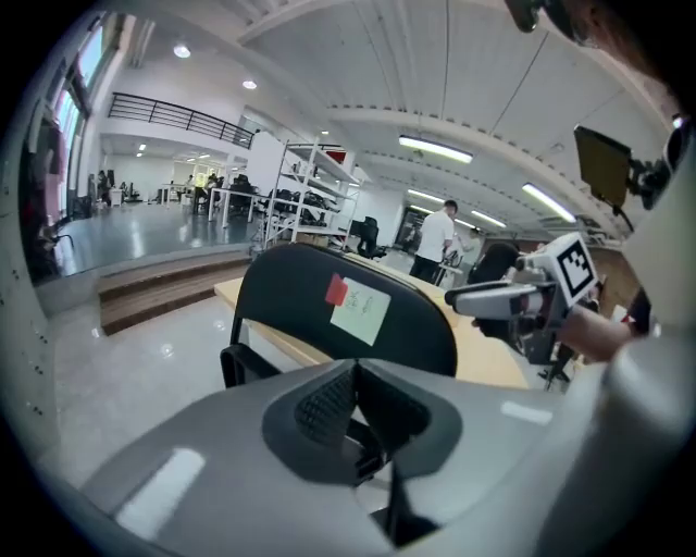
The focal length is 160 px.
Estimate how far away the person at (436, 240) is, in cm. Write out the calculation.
True span ≈ 42.2 cm
Opposite edges: (421, 236), (452, 244)
Apparent span = √((452 − 421)² + (244 − 236)²) = 32 px
Depth = focal length × true span ÷ apparent span = 160 × 42.2 ÷ 32 = 211.0 cm
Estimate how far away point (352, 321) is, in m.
0.241
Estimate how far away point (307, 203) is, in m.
2.373
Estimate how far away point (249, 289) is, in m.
0.305
